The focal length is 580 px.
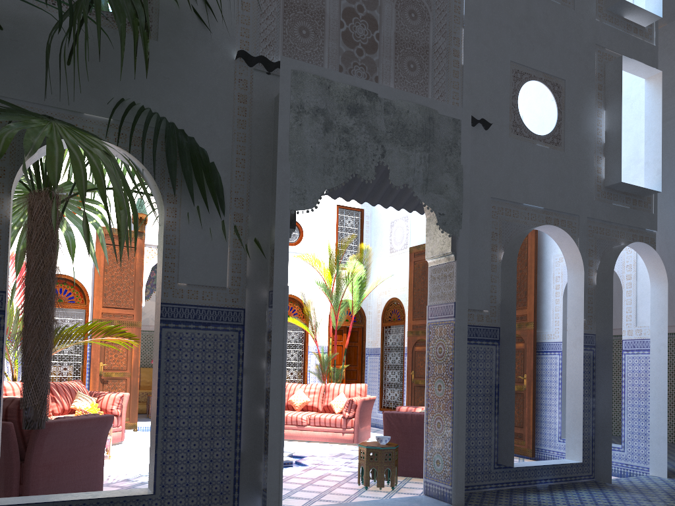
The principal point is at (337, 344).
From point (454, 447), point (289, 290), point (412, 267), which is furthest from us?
point (289, 290)

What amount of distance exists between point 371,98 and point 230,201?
97cm

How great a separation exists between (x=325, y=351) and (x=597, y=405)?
4664 mm

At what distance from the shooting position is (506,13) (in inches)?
160

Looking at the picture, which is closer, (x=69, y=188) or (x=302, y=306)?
(x=69, y=188)

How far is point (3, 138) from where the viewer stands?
2208 millimetres

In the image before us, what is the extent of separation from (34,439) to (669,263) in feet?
23.2

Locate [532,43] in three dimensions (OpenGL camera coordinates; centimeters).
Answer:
(140, 217, -416)

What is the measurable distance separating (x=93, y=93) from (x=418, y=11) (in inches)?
84.5

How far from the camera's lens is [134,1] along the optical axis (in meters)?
2.31

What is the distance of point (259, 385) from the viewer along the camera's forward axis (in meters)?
3.18

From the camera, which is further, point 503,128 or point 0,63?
point 503,128

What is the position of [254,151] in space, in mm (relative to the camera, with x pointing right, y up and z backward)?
(-458, 1069, -3197)

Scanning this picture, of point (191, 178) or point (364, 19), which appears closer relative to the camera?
point (191, 178)

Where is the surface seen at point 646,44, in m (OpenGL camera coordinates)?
(2.55, 2.47, -4.76)

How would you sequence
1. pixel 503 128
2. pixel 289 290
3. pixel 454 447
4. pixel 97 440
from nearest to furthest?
pixel 454 447, pixel 97 440, pixel 503 128, pixel 289 290

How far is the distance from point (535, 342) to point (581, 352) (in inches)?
64.4

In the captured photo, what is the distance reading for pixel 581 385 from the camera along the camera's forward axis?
163 inches

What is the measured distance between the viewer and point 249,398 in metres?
3.15

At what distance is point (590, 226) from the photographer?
4408 mm

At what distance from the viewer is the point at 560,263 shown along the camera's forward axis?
18.5 ft

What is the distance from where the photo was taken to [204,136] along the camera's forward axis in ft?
10.0

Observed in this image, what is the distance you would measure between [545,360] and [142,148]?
4.37 m
